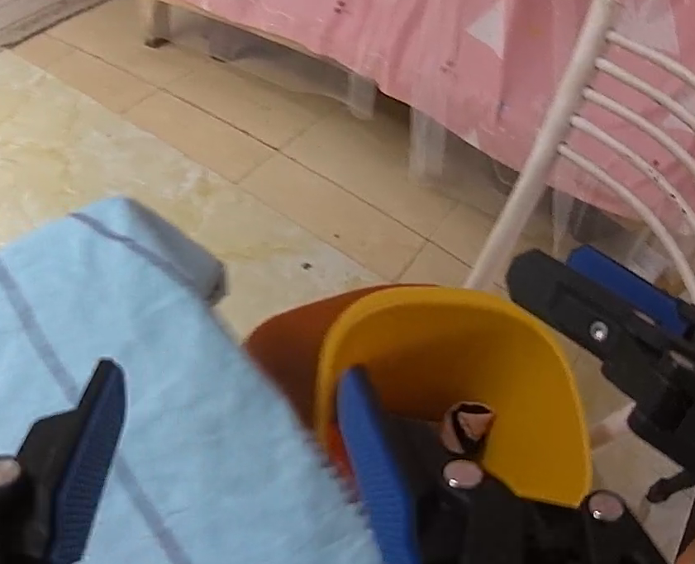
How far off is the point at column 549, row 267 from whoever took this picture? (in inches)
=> 6 inches
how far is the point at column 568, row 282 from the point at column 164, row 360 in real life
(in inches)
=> 7 inches
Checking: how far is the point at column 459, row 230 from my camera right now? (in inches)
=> 54 inches
